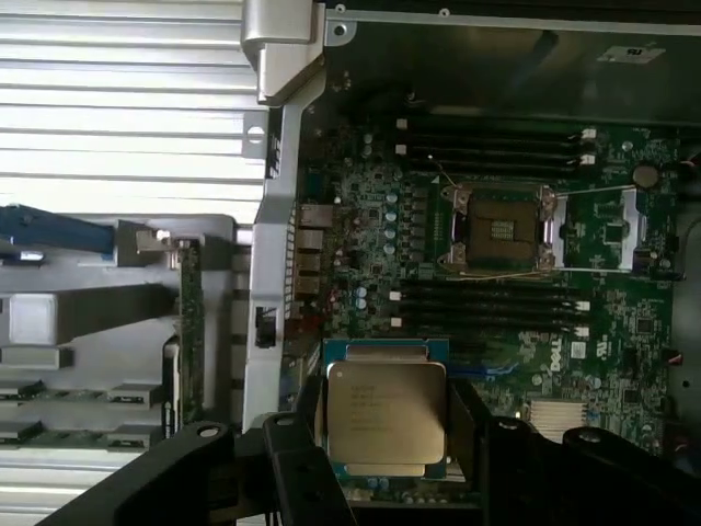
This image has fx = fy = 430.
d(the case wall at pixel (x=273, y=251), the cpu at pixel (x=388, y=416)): 4.0 inches
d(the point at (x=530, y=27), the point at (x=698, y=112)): 8.0 inches
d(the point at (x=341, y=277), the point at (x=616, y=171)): 9.6 inches
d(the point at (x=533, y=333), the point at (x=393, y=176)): 6.8 inches
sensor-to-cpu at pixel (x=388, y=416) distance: 5.3 inches
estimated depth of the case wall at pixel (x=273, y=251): 8.1 inches
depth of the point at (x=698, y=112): 12.5 inches
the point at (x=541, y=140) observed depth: 13.9 inches
